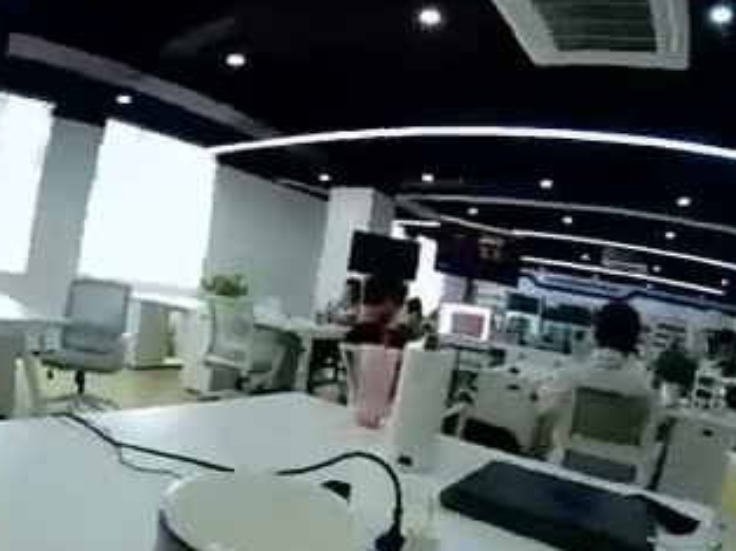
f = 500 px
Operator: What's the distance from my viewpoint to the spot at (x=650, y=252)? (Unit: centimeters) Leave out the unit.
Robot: 589.4
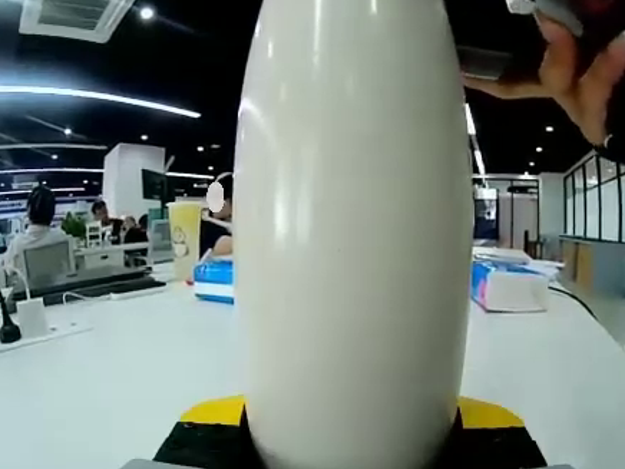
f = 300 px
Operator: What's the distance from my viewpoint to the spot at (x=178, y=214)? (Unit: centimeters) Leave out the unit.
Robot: 64.6
